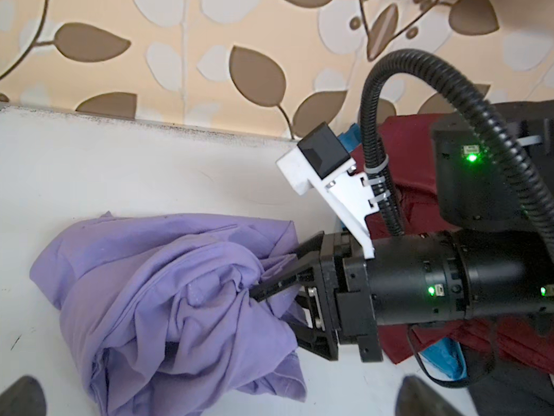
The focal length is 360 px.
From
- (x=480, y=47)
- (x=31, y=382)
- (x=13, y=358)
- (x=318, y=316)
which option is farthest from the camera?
(x=480, y=47)

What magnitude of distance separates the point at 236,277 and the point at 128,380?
104 millimetres

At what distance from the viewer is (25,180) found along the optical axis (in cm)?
39.1

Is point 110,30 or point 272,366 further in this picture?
point 110,30

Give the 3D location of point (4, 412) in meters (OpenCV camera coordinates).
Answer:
(-0.060, 0.042, 0.072)

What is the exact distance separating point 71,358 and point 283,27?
0.460 metres

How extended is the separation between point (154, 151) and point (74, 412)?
318 mm

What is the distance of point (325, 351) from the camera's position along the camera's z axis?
259mm

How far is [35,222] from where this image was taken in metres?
0.358

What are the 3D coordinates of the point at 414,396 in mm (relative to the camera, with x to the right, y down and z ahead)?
(32, 43, 95)

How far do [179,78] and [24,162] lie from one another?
0.244 meters

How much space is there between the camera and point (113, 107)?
53.1 centimetres

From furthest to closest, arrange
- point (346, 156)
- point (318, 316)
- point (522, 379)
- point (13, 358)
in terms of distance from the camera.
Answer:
point (522, 379) → point (13, 358) → point (318, 316) → point (346, 156)

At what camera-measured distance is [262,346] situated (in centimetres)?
25.3

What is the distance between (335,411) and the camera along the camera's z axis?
1.075 ft

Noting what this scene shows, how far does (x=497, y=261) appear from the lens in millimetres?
240

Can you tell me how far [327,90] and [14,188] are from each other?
1.525 ft

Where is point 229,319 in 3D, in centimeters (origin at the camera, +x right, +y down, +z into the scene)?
(-3.5, 7.3, 25.1)

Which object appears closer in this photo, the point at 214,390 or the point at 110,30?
the point at 214,390

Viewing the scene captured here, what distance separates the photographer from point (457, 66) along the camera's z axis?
23.42 inches

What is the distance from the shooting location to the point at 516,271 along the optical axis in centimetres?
23.6

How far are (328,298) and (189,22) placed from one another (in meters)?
0.407

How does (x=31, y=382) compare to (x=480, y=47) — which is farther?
(x=480, y=47)
